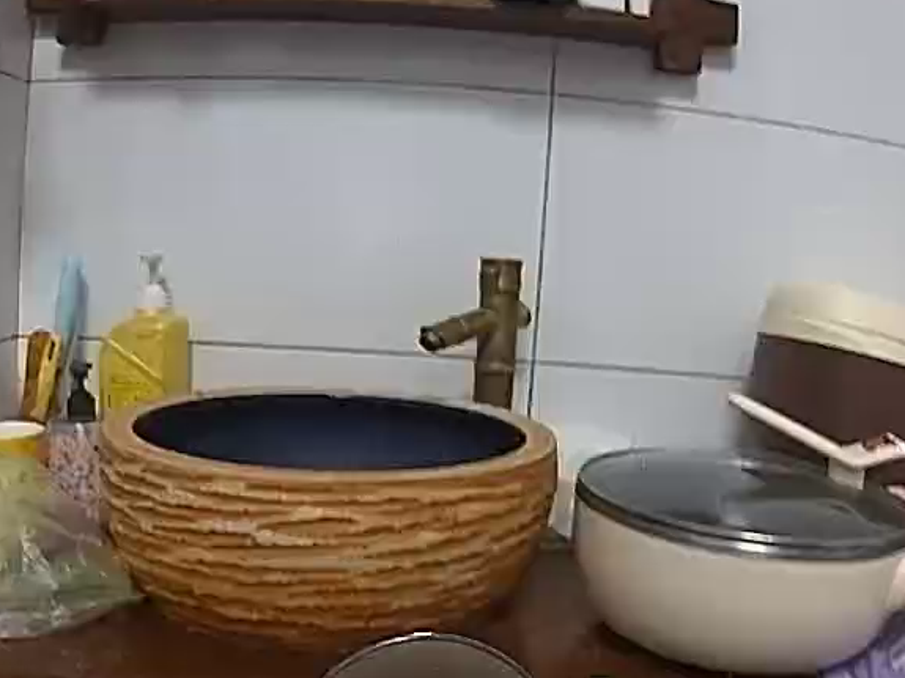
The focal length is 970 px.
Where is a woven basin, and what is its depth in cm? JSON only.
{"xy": [295, 518], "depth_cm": 64.2}
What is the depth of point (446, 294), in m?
1.040
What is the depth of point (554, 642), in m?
0.751
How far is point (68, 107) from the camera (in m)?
0.988
